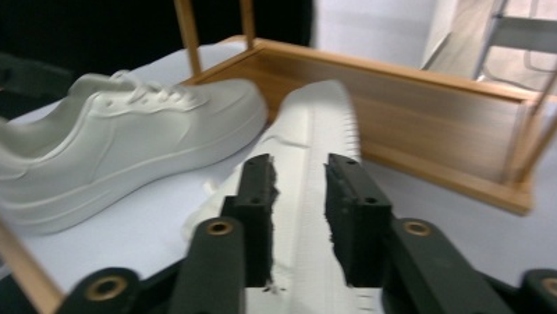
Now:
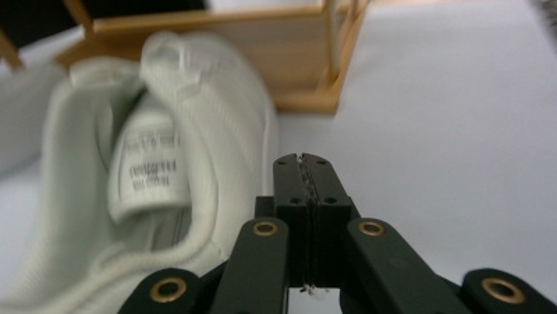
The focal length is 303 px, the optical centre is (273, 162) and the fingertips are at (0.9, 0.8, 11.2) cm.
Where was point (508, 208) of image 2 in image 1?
out of view
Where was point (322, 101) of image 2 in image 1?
[511, 199]
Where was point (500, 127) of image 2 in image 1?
out of view
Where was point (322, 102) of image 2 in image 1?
[511, 200]
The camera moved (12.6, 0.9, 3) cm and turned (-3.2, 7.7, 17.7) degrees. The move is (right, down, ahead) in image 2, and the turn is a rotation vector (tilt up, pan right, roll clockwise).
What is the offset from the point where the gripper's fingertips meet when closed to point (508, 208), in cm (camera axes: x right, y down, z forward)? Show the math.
In image 1: out of view, so can't triangulate
Depth by eye ≈ 17.1 cm
Right of the camera ≈ 13.5 cm
Down from the camera ≈ 2.6 cm
Offset = (right, down, depth) - fingertips = (13.5, 2.6, 17.1) - (0.9, 0.8, 11.2) = (12.6, 1.8, 5.9) cm
Between the fingers? no
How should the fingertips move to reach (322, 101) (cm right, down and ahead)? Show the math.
In image 1: (511, 199)
Lens distortion: small
Without the rotation = (511, 199) rotated by (3.2, -7.7, -17.7) degrees = (449, 118)
Parallax in x = 449 - 322 = 127 px
Pixels from centre = 449 - 273 = 176 px
Depth = (focal length × move right - pixels from centre × move ahead) / parallax = (303 × 12.6 - 176 × 3) / 127 = (3817.8 - 528) / 127 = 3289.8 / 127 = 25.9 cm
Right of the camera = (x - centre x) × depth / focal length = (322 - 273) × 25.9 / 303 = 4.2 cm
Down from the camera = (y - centre y) × depth / focal length = (101 - 162) × 25.9 / 303 = -5.2 cm
Offset = (right, down, depth) - fingertips = (4.2, -5.2, 25.9) - (0.9, 0.8, 11.2) = (3.3, -6.0, 14.7) cm
Between the fingers? no
